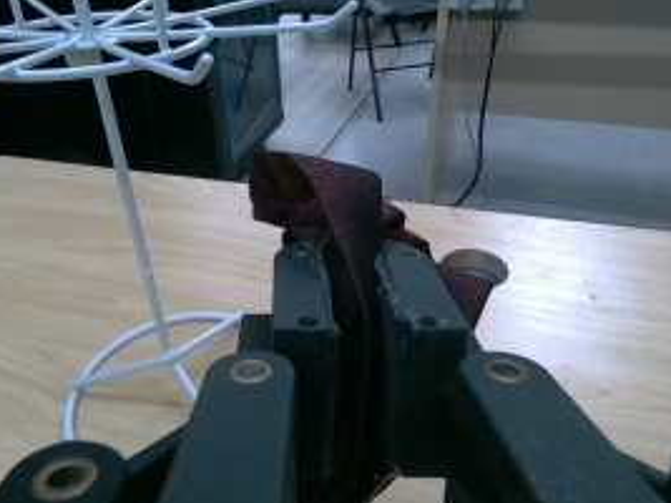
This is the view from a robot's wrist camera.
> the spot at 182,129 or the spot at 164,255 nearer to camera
spot at 164,255
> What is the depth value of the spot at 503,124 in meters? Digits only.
2.33
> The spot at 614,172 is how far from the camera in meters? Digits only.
1.97
